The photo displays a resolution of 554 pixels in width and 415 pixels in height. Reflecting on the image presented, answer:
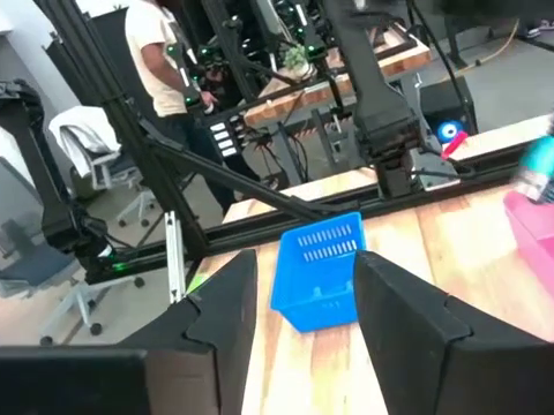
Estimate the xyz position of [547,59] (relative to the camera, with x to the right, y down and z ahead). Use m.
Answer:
(2.187, -1.198, 3.010)

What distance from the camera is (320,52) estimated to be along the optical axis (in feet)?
5.193

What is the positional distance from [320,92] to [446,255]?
115.9 centimetres

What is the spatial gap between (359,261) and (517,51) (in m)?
4.257

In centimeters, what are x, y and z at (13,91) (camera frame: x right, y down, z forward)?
(-43.5, -19.2, 61.2)

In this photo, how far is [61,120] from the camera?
3133mm

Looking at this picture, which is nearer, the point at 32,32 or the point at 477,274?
the point at 477,274

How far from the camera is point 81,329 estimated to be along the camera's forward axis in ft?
7.484

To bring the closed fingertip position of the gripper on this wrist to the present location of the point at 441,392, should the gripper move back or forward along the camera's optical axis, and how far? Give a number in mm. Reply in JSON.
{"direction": "back", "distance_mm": 46}

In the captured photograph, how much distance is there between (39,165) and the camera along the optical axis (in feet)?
2.168

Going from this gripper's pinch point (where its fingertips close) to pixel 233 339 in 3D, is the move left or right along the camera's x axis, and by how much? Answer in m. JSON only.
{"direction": "left", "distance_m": 0.018}

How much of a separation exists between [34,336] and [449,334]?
116.02 inches

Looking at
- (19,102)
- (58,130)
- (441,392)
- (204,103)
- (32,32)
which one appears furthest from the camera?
(32,32)

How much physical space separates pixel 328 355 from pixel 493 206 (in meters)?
0.293

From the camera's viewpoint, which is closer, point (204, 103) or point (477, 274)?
point (477, 274)

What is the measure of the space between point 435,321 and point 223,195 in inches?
103.11

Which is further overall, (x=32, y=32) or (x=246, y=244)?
(x=32, y=32)

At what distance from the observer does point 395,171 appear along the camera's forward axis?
0.548 m

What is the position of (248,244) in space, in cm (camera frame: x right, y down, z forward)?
(-4.9, 6.5, 65.1)

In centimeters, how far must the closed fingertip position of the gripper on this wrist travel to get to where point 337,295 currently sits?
29.7

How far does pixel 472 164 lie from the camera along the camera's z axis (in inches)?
22.15

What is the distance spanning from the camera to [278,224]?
64.8 cm

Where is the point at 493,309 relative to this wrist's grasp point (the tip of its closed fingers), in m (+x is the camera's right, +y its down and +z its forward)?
(0.201, 0.081, 0.256)

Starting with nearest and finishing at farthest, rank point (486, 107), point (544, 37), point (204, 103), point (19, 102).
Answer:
point (19, 102)
point (204, 103)
point (486, 107)
point (544, 37)

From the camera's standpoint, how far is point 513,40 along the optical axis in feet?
12.245

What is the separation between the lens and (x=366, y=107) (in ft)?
1.634

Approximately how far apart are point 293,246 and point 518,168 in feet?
1.075
